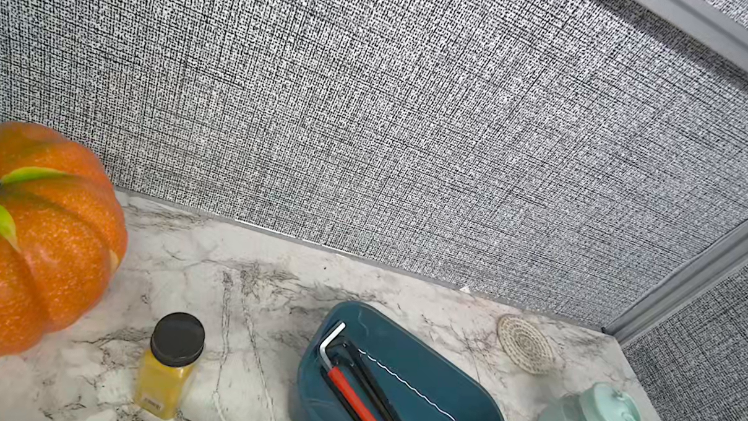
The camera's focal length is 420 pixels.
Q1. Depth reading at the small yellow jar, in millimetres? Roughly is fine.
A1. Approximately 345 mm.

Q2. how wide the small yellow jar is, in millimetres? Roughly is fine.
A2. Probably around 41 mm.

